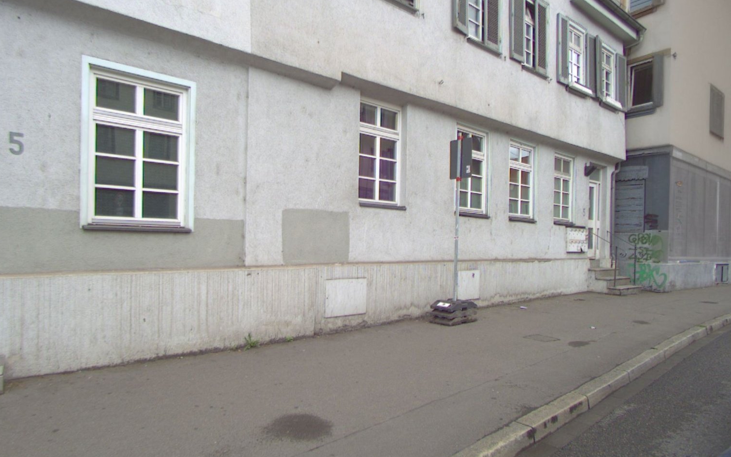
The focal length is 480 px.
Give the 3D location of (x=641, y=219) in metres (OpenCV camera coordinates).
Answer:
(7.95, -0.25, 14.73)

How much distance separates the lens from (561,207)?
12461 mm

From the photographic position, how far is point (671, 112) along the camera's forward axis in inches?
556

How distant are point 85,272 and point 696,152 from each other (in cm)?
1599

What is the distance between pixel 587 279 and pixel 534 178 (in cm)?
346

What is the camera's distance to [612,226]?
14.3 m

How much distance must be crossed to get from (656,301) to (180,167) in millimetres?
10672

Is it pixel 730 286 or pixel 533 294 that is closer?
pixel 533 294

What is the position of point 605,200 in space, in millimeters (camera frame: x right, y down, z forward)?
(6741, -762, 14330)

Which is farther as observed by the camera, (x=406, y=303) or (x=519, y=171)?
(x=519, y=171)

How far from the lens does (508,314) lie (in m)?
8.77

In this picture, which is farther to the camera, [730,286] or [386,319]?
[730,286]

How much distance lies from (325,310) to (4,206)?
3.97 meters

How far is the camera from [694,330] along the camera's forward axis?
7.97 m

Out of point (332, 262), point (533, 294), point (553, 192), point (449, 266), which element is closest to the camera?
point (332, 262)

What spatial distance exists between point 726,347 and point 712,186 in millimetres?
9836

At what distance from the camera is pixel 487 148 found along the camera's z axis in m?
10.0

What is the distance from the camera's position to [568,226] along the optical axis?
1242 centimetres

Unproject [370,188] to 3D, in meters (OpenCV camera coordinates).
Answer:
(0.07, -0.65, 8.06)

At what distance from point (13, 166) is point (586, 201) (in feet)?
41.6

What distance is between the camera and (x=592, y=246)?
45.3 ft

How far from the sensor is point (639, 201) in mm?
14819

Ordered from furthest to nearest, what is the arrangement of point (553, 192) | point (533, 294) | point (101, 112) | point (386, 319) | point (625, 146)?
point (625, 146) > point (553, 192) > point (533, 294) > point (386, 319) > point (101, 112)
